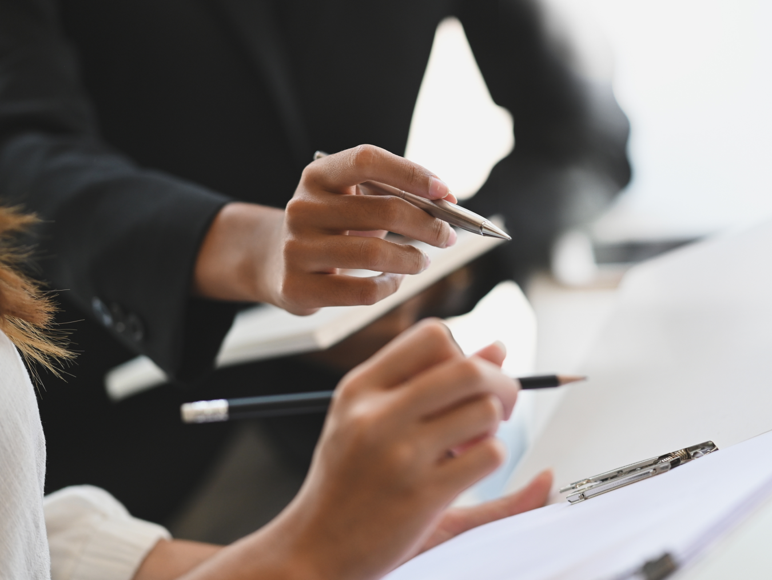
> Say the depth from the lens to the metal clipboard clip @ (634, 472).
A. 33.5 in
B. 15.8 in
B. 15.8 in
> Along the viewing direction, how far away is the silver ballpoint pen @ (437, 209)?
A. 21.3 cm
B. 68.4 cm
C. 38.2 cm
C. 38.2 cm
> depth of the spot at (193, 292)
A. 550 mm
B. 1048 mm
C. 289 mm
A. 550 mm
